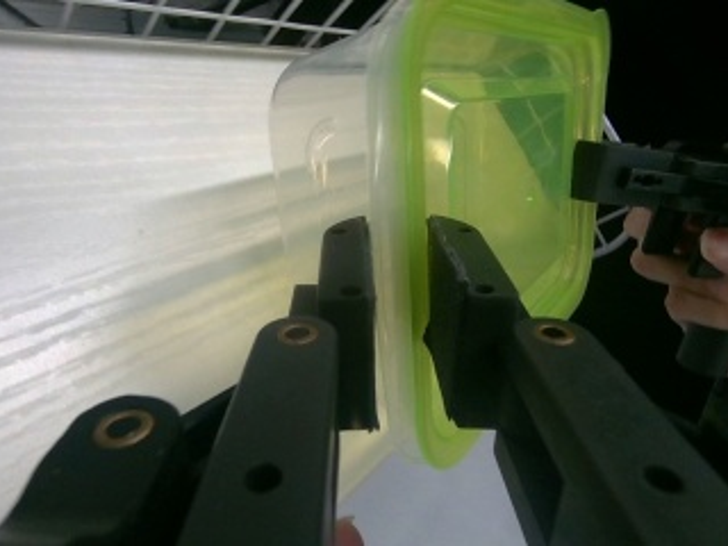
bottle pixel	No bottle in this image
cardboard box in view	No
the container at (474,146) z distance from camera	7.4 inches
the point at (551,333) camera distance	3.1 inches
